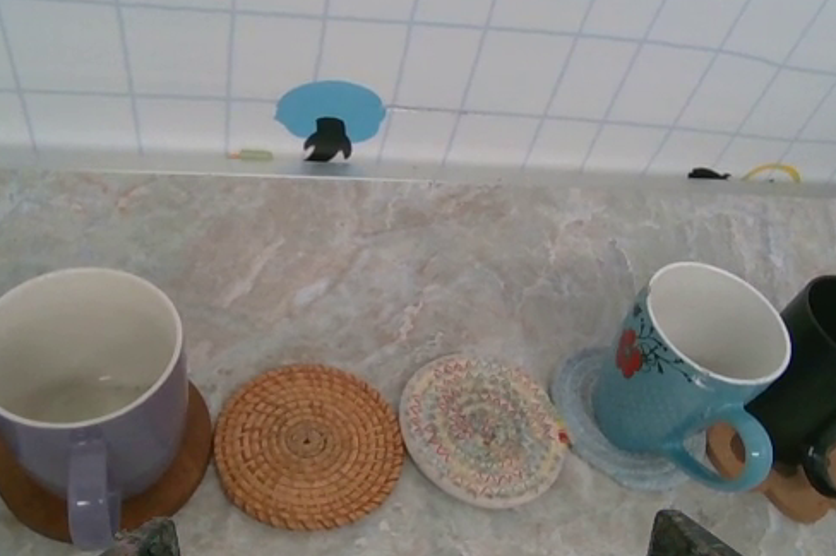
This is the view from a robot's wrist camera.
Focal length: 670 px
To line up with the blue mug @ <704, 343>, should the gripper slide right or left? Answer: right
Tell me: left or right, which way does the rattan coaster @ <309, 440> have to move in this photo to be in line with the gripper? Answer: right
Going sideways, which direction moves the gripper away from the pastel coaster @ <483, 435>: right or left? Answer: left
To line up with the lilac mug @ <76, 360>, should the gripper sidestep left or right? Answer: left
